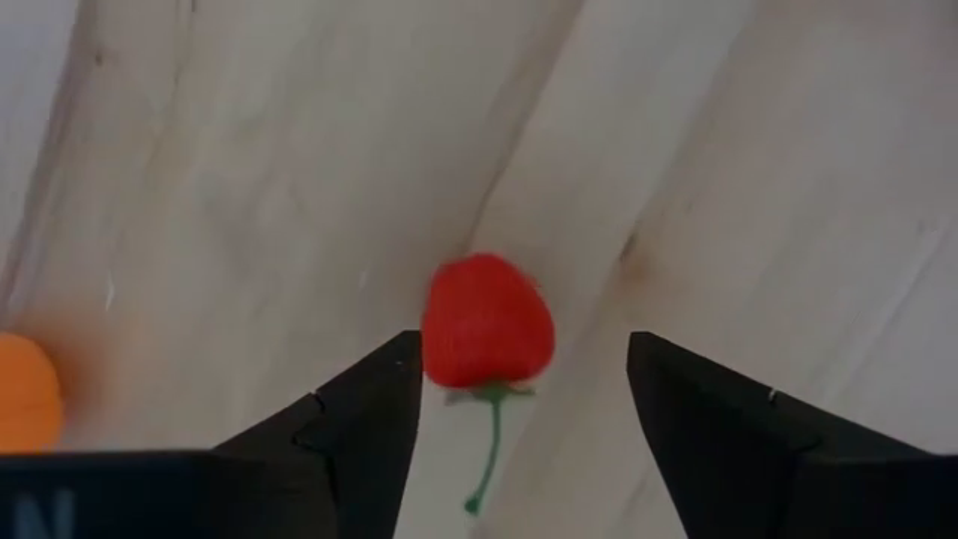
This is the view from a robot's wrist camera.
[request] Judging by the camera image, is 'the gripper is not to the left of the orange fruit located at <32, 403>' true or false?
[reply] true
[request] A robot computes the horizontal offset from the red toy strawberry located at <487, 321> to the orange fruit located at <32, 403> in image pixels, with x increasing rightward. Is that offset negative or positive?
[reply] negative
